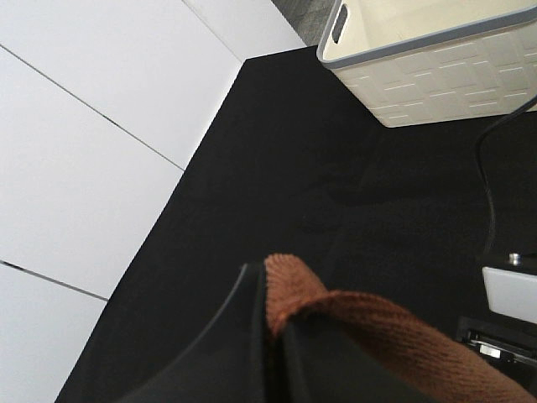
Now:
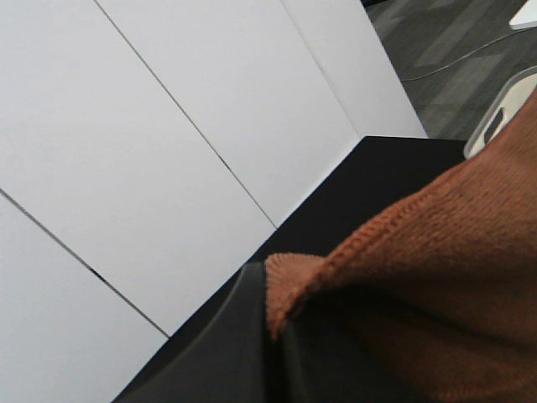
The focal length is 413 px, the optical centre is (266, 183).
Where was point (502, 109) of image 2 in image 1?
[344, 5]
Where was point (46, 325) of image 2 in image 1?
out of view
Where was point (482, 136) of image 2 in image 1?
[330, 36]
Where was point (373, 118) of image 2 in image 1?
[250, 41]
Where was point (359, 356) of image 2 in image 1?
on the gripper
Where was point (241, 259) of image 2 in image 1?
[157, 209]
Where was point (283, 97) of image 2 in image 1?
[151, 40]
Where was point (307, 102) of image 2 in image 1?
[178, 39]
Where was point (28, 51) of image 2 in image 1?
out of view
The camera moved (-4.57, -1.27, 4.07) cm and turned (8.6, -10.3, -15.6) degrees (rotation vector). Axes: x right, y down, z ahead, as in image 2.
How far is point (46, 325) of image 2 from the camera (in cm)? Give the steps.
Same point in image 1: out of view, so can't triangulate
Estimated depth ~ 68.7 cm
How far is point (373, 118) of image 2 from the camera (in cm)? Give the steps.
Same point in image 1: (250, 41)
Lens distortion: small
Corrected for the turn = (250, 41) rotated by (-8.6, 10.3, 15.6) degrees = (353, 116)
Shift in x = 353 - 373 = -20 px
Pixels from centre = 353 - 266 = 87 px
Depth = (focal length * move right - pixels from centre * move ahead) / shift = (413 * (-4.57) - 87 * 4.07) / (-20) = (-1887.41 - 354.09) / (-20) = -2241.5 / (-20) = 112.1 cm
